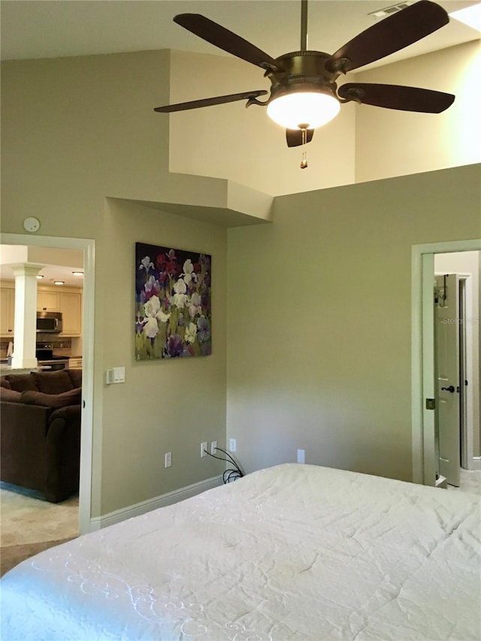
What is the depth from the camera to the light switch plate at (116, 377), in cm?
357.2
